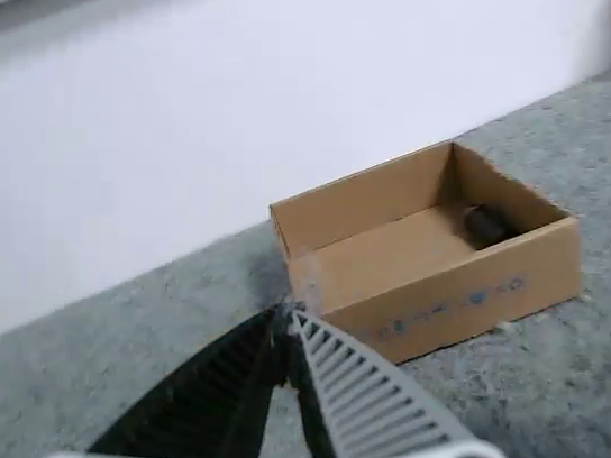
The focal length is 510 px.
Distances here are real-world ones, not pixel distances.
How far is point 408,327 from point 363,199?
146 millimetres

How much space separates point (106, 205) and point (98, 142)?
56mm

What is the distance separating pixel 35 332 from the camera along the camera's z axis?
0.44 m

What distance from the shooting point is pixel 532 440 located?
0.22 m

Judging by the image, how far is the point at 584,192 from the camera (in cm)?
35.9

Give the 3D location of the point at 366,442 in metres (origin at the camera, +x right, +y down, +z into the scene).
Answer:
(0.010, 0.034, 0.080)

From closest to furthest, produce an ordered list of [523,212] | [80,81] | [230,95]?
[523,212], [80,81], [230,95]

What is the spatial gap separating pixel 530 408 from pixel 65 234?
1.249 ft

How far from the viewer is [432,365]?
27.0 centimetres

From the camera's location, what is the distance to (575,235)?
0.26 meters

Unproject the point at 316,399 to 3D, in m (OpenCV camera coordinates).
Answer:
(0.002, 0.032, 0.094)

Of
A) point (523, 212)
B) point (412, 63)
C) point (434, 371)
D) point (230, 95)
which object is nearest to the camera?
point (434, 371)

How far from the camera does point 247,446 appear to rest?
0.09 metres

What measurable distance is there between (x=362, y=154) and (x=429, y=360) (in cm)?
25.9

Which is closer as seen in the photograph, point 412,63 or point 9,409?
point 9,409

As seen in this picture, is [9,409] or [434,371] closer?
[434,371]

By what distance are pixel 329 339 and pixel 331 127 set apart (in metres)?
0.38

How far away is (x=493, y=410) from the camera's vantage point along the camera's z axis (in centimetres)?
23.6

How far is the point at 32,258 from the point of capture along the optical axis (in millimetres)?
440

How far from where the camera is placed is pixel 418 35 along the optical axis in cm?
45.8

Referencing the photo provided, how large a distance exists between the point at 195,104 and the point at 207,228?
113 millimetres

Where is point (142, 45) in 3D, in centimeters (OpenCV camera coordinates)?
(-12.6, -14.2, 39.7)

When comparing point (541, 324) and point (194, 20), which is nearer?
point (541, 324)
